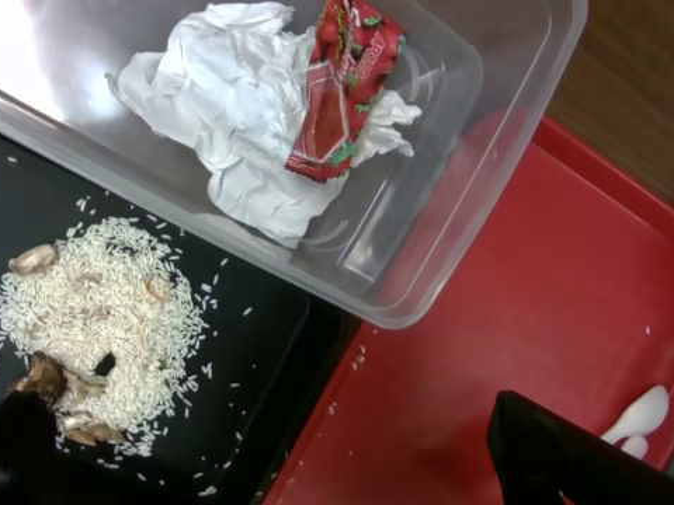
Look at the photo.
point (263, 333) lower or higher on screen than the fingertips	Higher.
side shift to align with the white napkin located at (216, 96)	Left: 3.1 centimeters.
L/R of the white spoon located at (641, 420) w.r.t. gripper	Right.
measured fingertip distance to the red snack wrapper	24.2 centimeters.
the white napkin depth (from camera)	25.9 centimeters.
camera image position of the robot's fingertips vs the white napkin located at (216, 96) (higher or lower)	Lower.
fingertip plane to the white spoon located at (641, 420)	19.9 centimeters.
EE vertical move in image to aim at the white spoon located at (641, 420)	Down.
